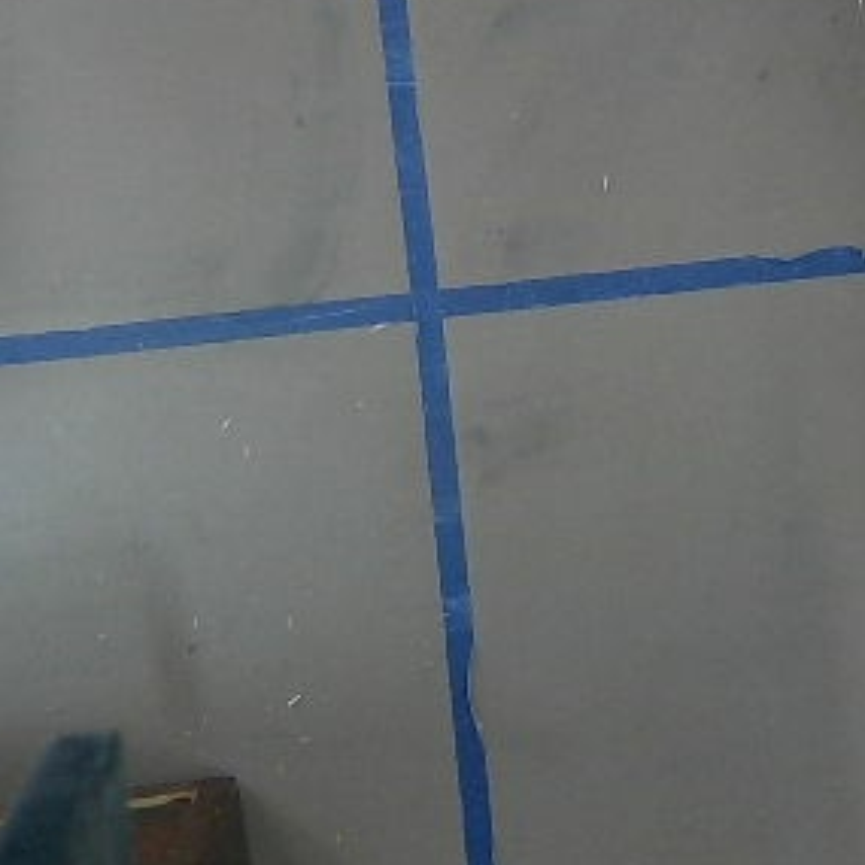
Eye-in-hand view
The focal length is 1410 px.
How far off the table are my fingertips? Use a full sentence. To bring its tips level with the table, the hand must descend 0.324m.
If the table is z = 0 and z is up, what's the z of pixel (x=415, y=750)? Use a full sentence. Pixel (x=415, y=750) is 0.000m above the table.
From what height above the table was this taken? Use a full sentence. The camera is 0.484m above the table.
